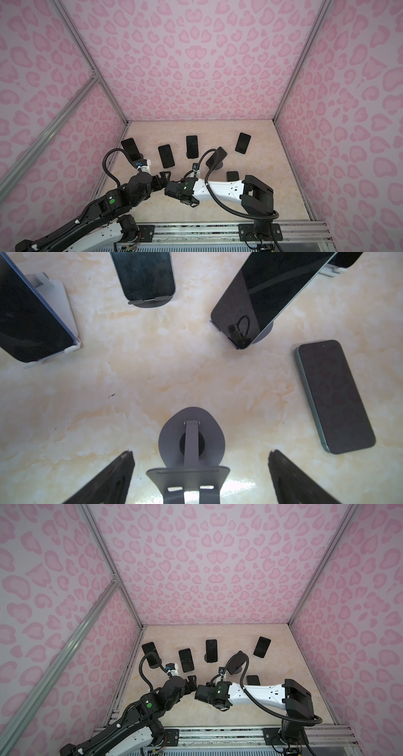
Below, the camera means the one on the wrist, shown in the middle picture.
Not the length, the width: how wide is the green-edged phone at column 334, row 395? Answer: Roughly 0.075 m.
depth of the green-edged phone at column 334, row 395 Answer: Roughly 0.199 m.
